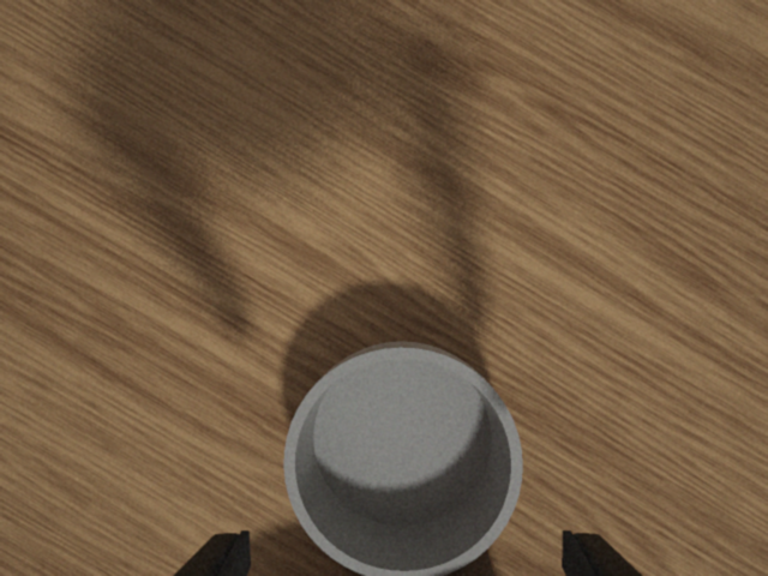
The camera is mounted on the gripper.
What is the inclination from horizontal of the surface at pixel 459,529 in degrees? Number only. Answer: 85
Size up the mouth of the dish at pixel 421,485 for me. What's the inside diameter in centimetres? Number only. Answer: 6.2
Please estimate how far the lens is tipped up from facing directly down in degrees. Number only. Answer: 3
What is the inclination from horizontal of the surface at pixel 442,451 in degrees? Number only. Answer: 0
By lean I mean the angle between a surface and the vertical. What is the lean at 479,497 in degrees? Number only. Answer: 7
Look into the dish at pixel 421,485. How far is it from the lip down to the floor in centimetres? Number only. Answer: 2.2
